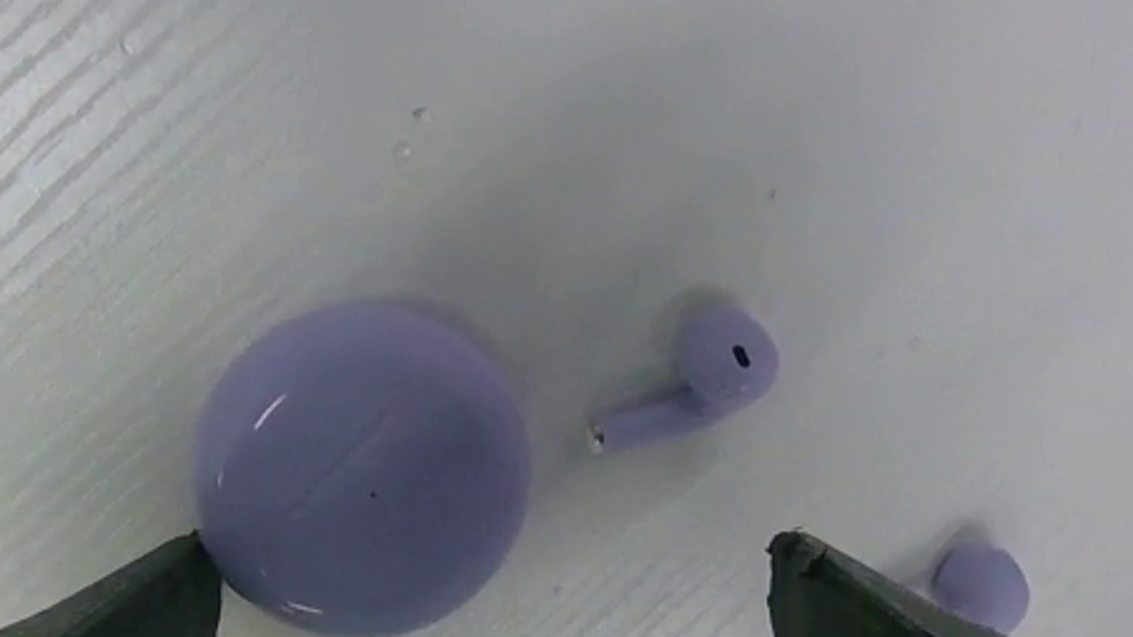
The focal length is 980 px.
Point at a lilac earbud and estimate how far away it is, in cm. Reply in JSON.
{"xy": [981, 583], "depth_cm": 17.4}
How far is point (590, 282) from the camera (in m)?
0.154
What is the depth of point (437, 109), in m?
0.143
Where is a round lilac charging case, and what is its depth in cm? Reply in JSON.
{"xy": [362, 462], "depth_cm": 14.2}
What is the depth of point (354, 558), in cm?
14.5
